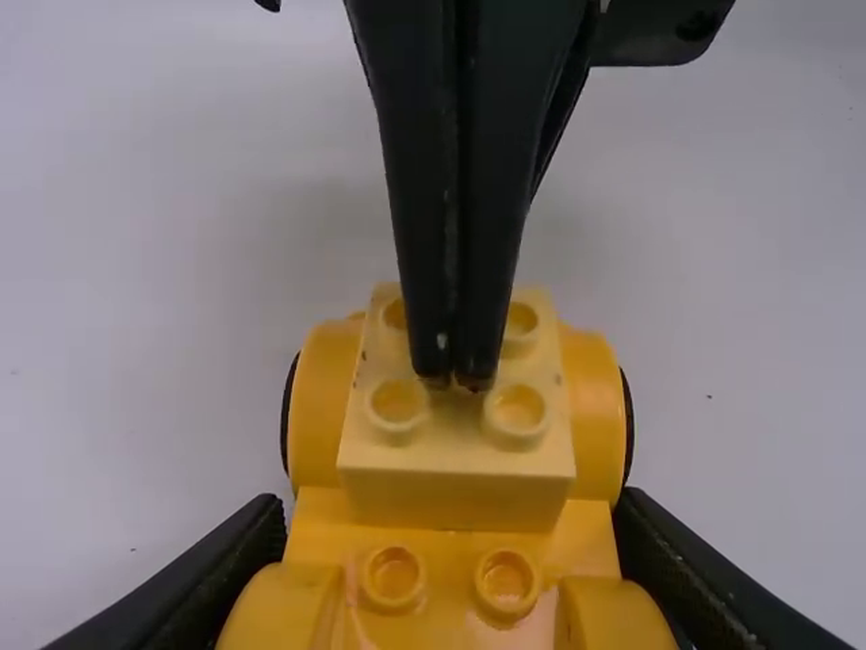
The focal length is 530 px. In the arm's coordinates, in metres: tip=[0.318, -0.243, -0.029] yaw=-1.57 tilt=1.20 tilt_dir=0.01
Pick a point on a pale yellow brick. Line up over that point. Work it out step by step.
Pale yellow brick: at (452, 477)
Spot straight below the gripper: (447, 521)
Error right in the picture ≈ 0.002 m
Error up in the picture ≈ -0.004 m
Picture right, in the arm's axes = (cos(yaw), sin(yaw)) = (cos(-1.57), sin(-1.57)) = (0.001, -1.000)
Picture up, in the arm's axes = (-sin(yaw), cos(yaw)) = (1.000, 0.001)
Move = error right · picture right + error up · picture up = 0.002 · (0.001, -1.000) + (-0.004) · (1.000, 0.001) = (-0.004, -0.002) m
Goal = tip + move = (0.318, -0.243) + (-0.004, -0.002) = (0.314, -0.245) m
Distance to move = √((-0.004)² + (-0.002)²) = 0.004 m
Already lined up (within 0.02 m)? 0.004 < 0.02, so yes
